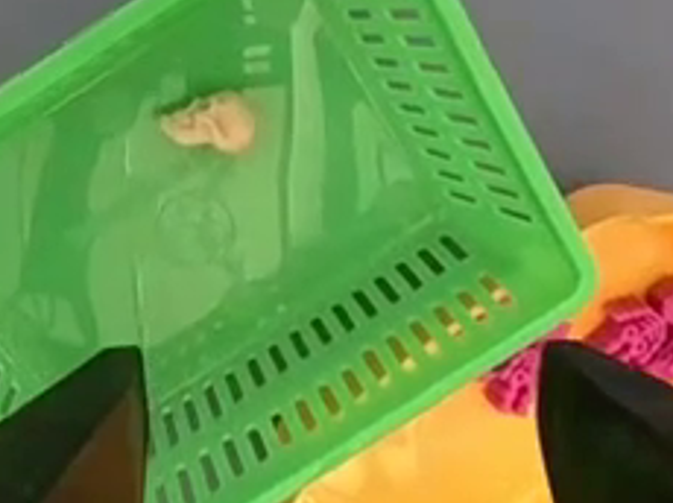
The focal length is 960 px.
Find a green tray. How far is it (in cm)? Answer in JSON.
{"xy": [323, 270], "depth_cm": 26.4}
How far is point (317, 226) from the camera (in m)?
0.260
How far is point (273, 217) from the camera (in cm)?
25.8
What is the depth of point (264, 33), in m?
0.242
